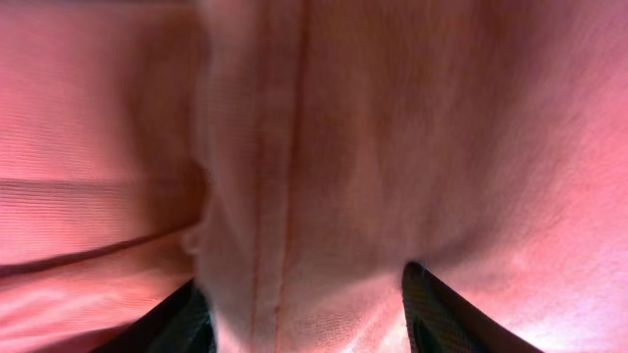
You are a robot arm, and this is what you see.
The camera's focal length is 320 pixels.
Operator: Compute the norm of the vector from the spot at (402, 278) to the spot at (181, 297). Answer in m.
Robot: 0.061
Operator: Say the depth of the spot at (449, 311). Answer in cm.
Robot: 6.8
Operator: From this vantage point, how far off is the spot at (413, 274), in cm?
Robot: 8.8
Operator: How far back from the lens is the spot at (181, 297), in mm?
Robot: 74
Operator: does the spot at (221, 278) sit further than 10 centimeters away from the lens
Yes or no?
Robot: no
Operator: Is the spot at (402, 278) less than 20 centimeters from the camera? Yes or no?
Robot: yes
